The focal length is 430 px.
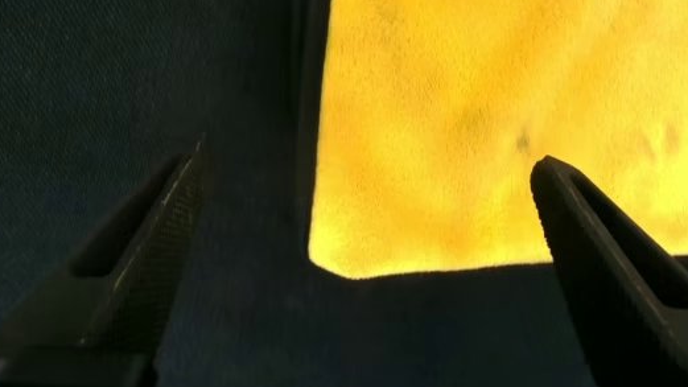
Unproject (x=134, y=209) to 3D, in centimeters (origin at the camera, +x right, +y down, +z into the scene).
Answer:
(-4.5, 0.3, 9.1)

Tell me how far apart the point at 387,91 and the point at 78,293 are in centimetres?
14.6

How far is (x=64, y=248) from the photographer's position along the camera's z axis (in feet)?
0.570

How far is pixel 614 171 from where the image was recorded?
0.220 metres

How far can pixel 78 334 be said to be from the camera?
0.064 meters

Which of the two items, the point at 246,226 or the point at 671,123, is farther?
the point at 671,123

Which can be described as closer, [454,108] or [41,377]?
[41,377]

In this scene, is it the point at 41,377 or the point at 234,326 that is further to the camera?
the point at 234,326

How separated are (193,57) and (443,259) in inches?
5.65

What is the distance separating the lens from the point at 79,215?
0.567 feet

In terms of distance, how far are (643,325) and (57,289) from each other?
101mm

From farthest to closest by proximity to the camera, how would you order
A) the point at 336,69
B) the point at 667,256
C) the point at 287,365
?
1. the point at 287,365
2. the point at 336,69
3. the point at 667,256

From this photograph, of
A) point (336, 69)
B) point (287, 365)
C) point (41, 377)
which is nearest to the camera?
point (41, 377)

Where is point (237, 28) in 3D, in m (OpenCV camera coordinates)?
(-0.045, -0.069, 0.174)

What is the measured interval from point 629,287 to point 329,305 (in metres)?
0.143

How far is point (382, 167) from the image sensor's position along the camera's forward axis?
19.0 cm

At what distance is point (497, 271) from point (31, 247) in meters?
0.213

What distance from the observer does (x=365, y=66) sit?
0.601 feet

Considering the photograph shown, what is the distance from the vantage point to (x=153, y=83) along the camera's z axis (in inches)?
6.73

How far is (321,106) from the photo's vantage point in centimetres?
18.1

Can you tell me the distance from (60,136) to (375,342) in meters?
0.168

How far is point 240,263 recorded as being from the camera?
19.1cm

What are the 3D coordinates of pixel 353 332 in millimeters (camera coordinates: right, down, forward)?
(4, 67, 210)
